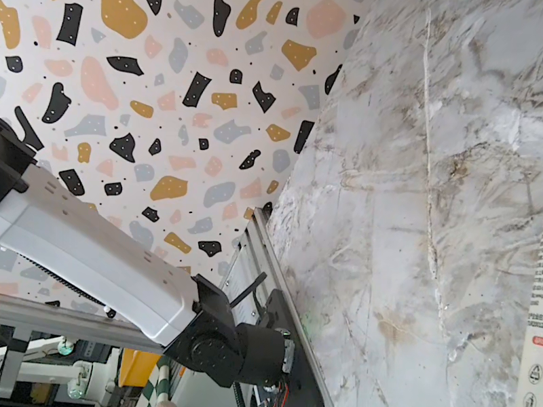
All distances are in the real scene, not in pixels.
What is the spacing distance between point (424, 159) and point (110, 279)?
1.029 ft

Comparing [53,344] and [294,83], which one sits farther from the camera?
[53,344]

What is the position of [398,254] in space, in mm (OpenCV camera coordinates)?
(122, 46, 424)

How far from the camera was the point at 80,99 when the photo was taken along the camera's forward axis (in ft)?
2.288

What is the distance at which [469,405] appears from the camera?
0.998 feet

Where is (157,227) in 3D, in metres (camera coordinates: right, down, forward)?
(-0.192, 0.040, 0.799)

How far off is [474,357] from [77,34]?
631 mm

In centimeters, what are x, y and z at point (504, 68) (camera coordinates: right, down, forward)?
(19.7, -10.6, 37.1)

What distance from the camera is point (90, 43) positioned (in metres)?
0.671

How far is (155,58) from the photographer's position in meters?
0.693

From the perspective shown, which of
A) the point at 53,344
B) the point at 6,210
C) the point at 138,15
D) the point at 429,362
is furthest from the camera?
the point at 53,344

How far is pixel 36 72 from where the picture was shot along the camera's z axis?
2.212 feet

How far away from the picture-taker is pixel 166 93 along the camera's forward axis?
0.715 metres

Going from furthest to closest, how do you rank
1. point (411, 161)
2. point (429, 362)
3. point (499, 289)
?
point (411, 161) > point (429, 362) > point (499, 289)

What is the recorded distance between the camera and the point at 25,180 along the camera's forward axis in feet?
1.312

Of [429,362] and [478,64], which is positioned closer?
[429,362]

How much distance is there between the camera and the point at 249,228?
0.817 m

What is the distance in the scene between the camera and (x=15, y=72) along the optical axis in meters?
0.670

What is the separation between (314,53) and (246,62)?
110 mm

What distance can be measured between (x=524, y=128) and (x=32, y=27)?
628mm

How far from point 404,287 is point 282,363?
0.608 feet

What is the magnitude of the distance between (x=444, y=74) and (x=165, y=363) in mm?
825
